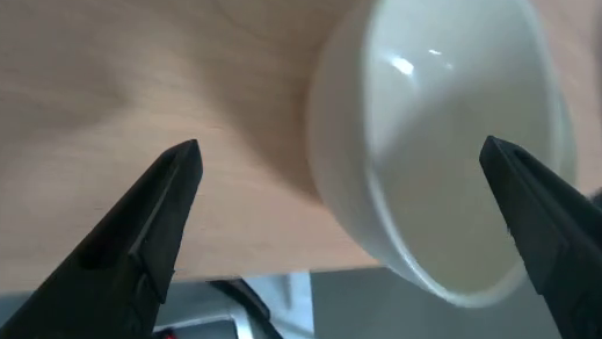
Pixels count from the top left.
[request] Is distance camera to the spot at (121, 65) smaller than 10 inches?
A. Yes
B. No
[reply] A
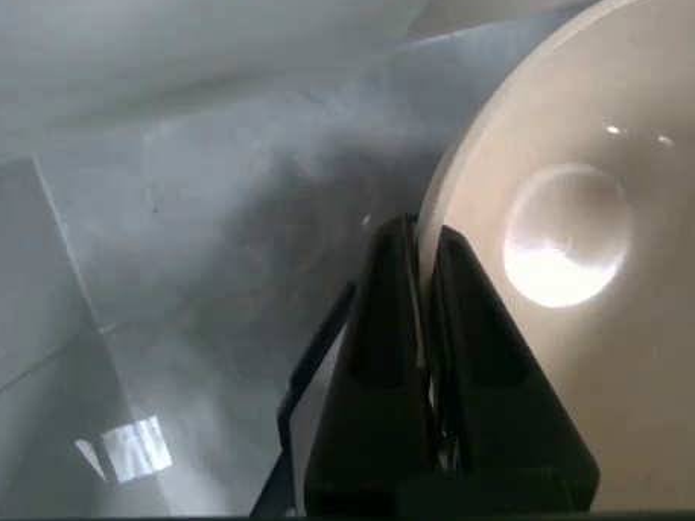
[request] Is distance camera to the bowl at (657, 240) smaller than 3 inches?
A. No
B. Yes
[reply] A
